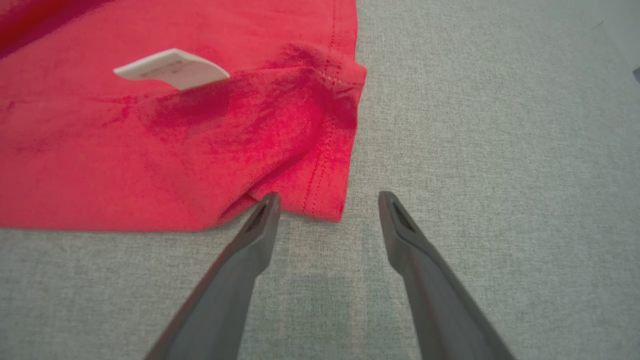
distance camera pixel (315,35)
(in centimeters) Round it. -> The depth is 18 cm.
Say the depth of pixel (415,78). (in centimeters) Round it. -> I'd estimate 18 cm.
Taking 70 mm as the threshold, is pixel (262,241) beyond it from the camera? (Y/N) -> Y.
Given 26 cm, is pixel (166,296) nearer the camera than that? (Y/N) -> Y.
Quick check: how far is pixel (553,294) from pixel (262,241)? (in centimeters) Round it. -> They're about 18 cm apart.
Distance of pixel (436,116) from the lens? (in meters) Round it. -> Depth: 0.17 m.
